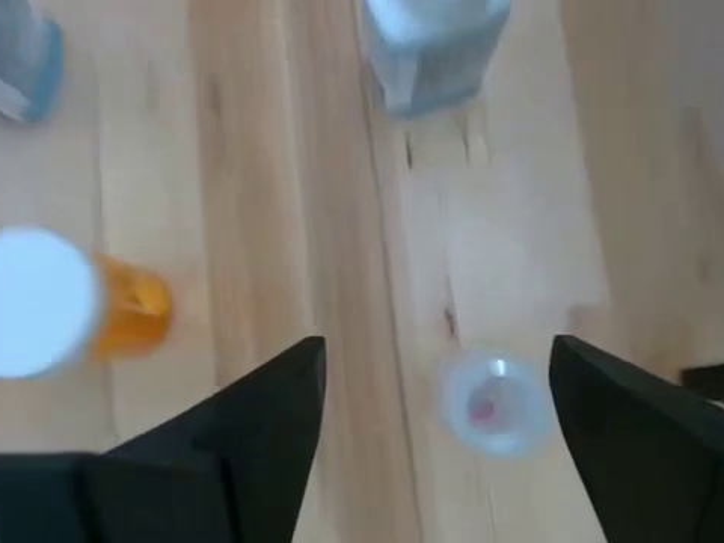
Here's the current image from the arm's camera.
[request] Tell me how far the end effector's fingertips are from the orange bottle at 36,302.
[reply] about 12.1 cm
